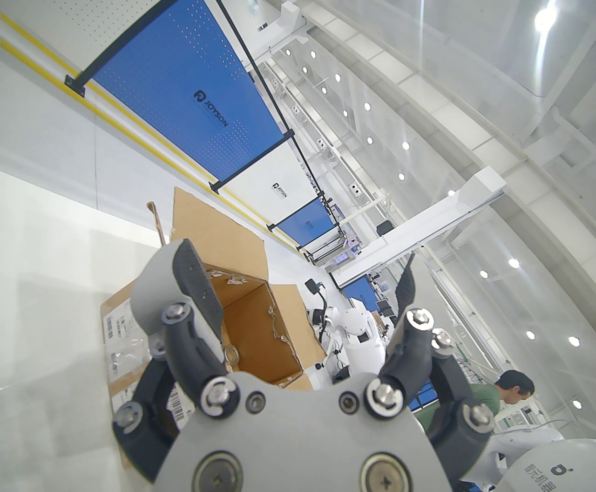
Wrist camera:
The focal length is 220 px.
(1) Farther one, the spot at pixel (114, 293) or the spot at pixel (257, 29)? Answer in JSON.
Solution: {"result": "spot at pixel (257, 29)"}
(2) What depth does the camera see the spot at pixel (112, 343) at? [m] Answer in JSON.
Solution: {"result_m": 0.31}
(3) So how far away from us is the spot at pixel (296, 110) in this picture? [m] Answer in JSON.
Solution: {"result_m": 6.63}
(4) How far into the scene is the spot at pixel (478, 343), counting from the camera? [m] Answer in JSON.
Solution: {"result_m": 5.81}
